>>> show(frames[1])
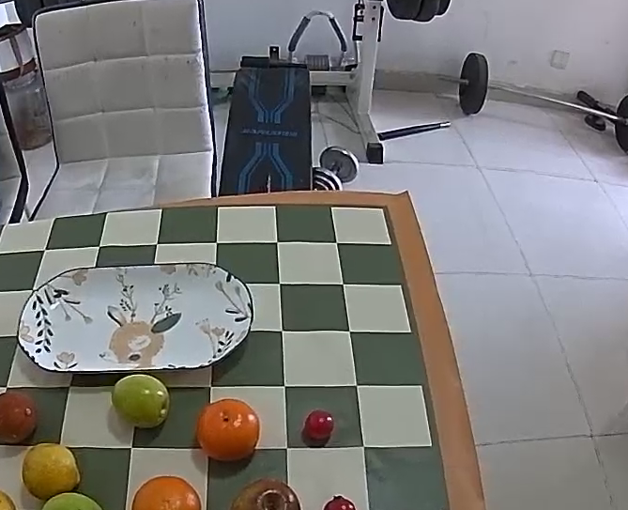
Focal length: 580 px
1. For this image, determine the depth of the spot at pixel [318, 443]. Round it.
Seen from the camera, the spot at pixel [318, 443] lies at a depth of 0.6 metres.
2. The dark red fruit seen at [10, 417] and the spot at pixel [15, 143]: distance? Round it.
The spot at pixel [15, 143] lies at a distance from the dark red fruit seen at [10, 417] of about 1.0 metres.
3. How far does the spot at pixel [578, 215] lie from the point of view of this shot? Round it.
The z-distance from the camera to the spot at pixel [578, 215] is 2.2 metres.
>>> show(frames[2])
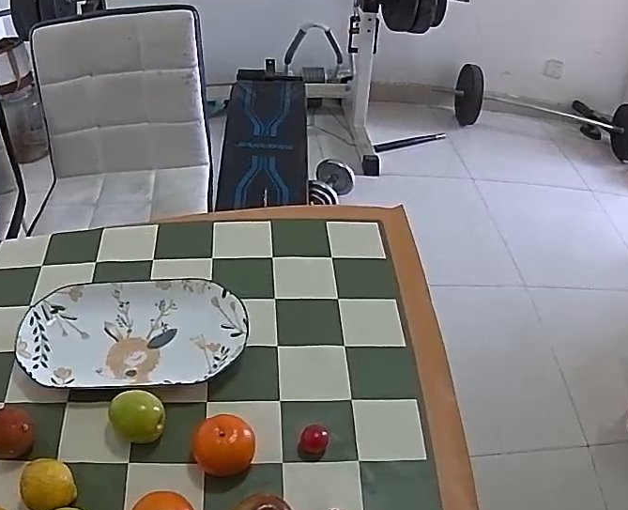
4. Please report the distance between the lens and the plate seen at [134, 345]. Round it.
The depth of the plate seen at [134, 345] is 0.7 metres.
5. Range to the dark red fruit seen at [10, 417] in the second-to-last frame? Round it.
Relative to the camera, the dark red fruit seen at [10, 417] in the second-to-last frame sits at a depth of 0.5 metres.
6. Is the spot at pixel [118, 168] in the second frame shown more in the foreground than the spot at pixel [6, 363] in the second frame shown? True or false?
False
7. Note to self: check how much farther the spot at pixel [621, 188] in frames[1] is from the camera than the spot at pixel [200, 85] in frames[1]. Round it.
The depth of the spot at pixel [621, 188] in frames[1] minus the depth of the spot at pixel [200, 85] in frames[1] comes out to 1.0 metres.
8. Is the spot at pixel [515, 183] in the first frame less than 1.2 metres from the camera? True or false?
False
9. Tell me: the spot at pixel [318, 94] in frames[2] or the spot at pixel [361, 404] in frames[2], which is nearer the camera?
Of the spot at pixel [318, 94] in frames[2] and the spot at pixel [361, 404] in frames[2], the camera is closer to the spot at pixel [361, 404] in frames[2].
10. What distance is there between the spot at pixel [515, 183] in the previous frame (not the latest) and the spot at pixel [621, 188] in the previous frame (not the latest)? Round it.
Straight-line distance, the spot at pixel [515, 183] in the previous frame (not the latest) to the spot at pixel [621, 188] in the previous frame (not the latest): 0.6 metres.
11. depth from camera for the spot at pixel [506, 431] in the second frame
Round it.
The estimated depth of the spot at pixel [506, 431] in the second frame from the camera is 1.5 metres.
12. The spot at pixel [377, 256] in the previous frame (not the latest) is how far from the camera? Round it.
The spot at pixel [377, 256] in the previous frame (not the latest) sits 0.8 metres from the camera.
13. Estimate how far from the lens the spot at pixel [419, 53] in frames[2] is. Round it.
The depth of the spot at pixel [419, 53] in frames[2] is 2.6 metres.
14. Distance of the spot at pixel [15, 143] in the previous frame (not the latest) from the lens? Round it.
From where the picture was taken, the spot at pixel [15, 143] in the previous frame (not the latest) is about 1.3 metres away.
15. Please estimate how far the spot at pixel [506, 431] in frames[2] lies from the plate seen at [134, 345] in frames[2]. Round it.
The spot at pixel [506, 431] in frames[2] and the plate seen at [134, 345] in frames[2] are 1.1 metres apart.
